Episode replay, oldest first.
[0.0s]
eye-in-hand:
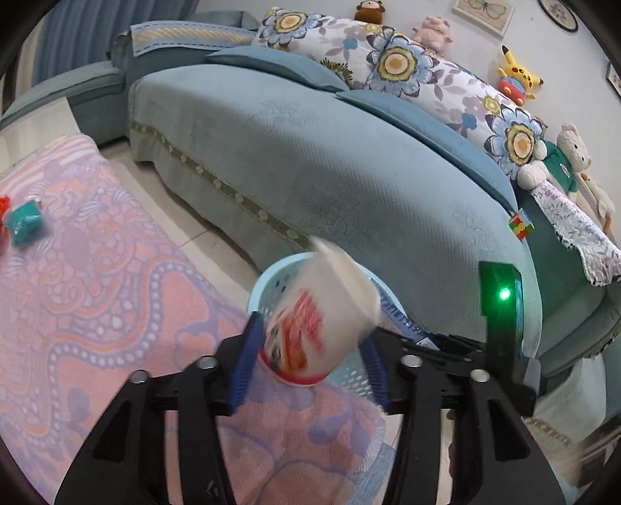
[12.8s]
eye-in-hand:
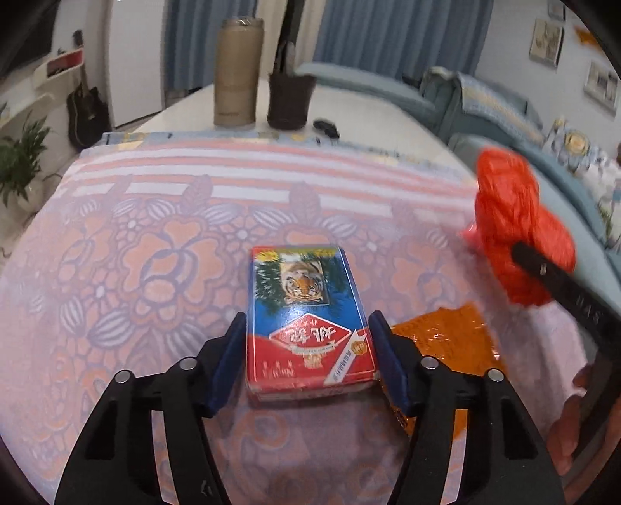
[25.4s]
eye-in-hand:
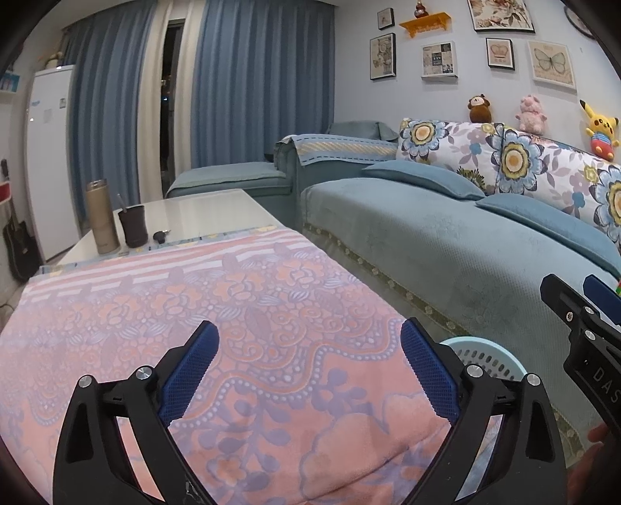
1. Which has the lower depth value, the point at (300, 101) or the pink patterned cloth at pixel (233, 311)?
pink patterned cloth at pixel (233, 311)
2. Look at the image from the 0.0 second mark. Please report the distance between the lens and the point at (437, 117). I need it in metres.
0.650
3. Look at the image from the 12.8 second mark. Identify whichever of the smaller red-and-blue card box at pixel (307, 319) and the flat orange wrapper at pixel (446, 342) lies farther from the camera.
flat orange wrapper
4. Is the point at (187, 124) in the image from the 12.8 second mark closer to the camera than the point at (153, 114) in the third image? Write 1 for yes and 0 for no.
1
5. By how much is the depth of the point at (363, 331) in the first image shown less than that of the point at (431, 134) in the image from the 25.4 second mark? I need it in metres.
0.954
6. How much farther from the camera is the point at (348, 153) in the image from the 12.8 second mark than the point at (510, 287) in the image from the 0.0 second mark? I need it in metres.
0.186
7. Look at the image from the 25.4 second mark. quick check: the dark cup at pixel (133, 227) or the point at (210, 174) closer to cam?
dark cup at pixel (133, 227)
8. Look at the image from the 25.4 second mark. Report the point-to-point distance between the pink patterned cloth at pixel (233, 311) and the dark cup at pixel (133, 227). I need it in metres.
0.403
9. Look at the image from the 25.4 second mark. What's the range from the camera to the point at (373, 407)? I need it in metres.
0.172
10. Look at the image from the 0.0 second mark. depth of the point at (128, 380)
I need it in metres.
0.058
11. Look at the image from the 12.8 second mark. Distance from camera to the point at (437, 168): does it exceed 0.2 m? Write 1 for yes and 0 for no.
1
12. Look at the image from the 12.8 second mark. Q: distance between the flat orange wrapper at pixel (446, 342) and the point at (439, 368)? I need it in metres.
0.080
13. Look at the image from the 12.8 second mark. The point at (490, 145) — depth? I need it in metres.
0.666
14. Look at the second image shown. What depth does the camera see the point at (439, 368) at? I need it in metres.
0.070
